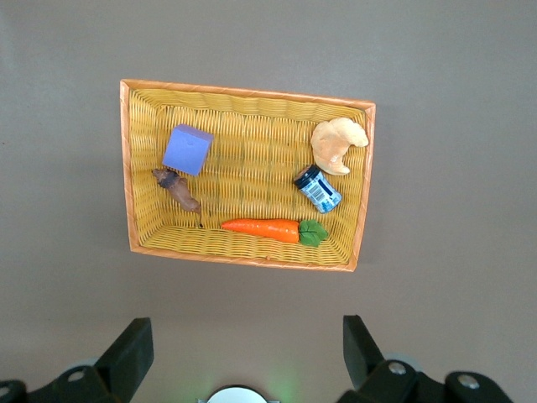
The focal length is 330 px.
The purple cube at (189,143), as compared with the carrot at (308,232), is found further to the left in the image.
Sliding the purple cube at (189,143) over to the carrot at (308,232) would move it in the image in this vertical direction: down.
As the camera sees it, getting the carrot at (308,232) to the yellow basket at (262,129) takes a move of 8 centimetres to the left, 18 centimetres up and 1 centimetre back.
